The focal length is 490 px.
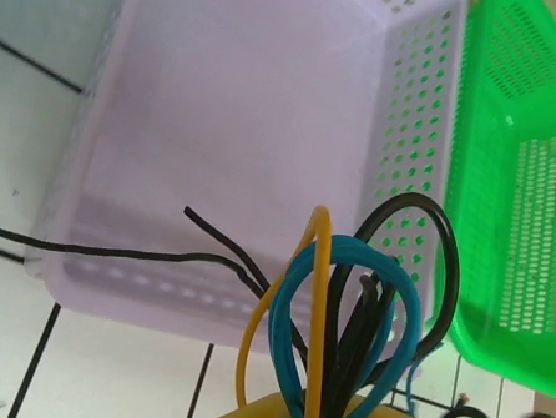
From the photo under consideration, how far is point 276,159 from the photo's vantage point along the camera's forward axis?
374 mm

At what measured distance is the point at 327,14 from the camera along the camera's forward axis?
0.427 metres

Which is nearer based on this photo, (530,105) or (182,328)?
(182,328)

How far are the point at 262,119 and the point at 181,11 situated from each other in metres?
0.089

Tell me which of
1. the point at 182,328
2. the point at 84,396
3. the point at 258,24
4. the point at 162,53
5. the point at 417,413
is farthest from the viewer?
the point at 417,413

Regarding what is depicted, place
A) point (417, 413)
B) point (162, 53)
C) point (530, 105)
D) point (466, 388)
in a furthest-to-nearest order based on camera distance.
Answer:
point (530, 105) > point (466, 388) > point (417, 413) > point (162, 53)

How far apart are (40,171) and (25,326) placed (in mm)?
82

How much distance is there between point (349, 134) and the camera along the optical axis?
0.427 meters

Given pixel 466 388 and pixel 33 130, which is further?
pixel 466 388

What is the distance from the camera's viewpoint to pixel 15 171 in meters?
0.265

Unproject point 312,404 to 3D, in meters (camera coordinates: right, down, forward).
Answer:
(0.005, 0.028, 0.069)

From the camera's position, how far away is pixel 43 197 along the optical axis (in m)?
0.272

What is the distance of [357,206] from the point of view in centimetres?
42.2

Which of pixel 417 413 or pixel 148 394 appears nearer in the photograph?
pixel 148 394

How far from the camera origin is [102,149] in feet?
0.964

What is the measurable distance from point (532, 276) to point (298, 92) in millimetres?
346

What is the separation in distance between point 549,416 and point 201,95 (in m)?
0.617

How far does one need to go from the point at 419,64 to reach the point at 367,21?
0.075m

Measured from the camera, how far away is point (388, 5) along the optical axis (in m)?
0.460

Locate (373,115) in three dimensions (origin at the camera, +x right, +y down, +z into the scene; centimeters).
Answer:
(8.5, -8.3, 43.9)

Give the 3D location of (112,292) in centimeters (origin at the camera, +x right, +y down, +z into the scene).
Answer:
(-9.5, 4.8, 28.8)

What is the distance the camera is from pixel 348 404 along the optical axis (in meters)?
0.077

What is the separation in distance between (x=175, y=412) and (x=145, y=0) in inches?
10.11
